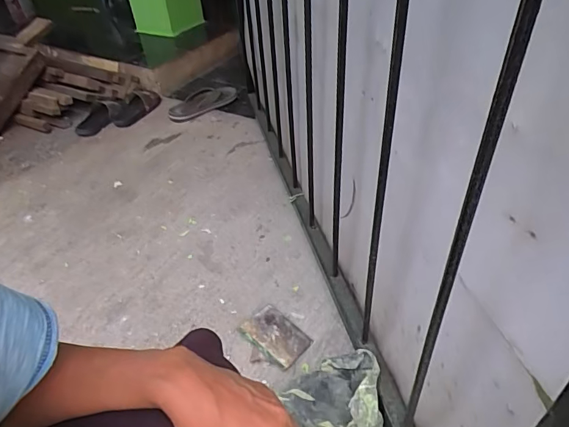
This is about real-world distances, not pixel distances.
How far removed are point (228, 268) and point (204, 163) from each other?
452 millimetres

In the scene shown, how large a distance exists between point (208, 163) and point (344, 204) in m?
0.657

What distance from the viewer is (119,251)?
1056mm

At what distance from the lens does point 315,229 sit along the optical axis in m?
0.903

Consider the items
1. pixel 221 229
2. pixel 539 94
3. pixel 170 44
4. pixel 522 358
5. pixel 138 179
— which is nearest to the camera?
pixel 539 94

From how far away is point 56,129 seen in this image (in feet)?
5.076

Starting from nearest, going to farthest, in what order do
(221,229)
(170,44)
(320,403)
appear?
(320,403) → (221,229) → (170,44)

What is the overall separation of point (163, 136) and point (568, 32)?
1339 mm

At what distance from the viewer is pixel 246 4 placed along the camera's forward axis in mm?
1201

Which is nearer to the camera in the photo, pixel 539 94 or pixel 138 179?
pixel 539 94

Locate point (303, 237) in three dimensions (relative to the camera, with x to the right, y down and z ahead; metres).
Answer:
(0.045, 0.056, 0.996)

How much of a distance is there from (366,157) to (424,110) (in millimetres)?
199

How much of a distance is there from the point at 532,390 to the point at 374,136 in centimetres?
38.9

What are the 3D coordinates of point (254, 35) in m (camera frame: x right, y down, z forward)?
(-0.085, -0.514, 1.231)

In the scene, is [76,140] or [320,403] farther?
[76,140]

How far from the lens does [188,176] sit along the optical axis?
1248 mm

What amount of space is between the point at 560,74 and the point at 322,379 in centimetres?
53.8

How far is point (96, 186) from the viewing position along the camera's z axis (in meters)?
1.274

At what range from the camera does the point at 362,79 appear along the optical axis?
58.0 cm

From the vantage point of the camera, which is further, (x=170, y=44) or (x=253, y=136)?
(x=170, y=44)

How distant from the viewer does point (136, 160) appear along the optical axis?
1.357 metres

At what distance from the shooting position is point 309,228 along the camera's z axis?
91.7cm

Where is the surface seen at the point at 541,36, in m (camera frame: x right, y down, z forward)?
(0.158, -0.109, 0.263)
